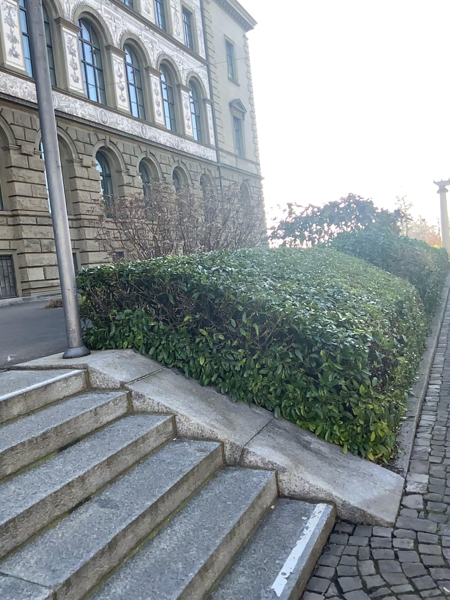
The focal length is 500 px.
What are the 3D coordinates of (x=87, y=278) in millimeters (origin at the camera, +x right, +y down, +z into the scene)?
(-1167, -123, 4234)

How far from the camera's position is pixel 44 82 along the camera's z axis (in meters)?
3.75

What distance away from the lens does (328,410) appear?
3354 mm

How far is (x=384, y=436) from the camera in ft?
10.8

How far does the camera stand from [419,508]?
2.84 meters

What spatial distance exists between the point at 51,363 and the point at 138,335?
26.9 inches

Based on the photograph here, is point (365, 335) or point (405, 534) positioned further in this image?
point (365, 335)

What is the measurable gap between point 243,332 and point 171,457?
1.09m

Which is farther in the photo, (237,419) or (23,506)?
(237,419)

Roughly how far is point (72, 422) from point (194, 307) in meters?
1.31

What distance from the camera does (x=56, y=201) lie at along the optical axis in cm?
375

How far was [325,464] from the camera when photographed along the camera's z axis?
3086 mm

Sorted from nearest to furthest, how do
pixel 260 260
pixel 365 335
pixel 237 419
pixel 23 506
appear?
pixel 23 506 → pixel 237 419 → pixel 365 335 → pixel 260 260

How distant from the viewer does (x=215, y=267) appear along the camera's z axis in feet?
13.6

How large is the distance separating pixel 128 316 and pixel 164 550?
84.3 inches

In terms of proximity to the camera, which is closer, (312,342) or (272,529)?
(272,529)

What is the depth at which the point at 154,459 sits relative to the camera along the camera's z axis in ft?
9.25

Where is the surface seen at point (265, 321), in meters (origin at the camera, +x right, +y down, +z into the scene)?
(0.30, 0.20, 3.59)

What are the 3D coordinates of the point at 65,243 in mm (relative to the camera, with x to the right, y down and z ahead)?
(-1222, -383, 3840)

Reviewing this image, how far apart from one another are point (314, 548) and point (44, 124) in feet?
10.9

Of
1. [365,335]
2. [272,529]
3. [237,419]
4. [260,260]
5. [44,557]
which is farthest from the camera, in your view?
[260,260]

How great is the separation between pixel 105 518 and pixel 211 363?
158 centimetres

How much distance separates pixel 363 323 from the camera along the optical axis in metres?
3.81
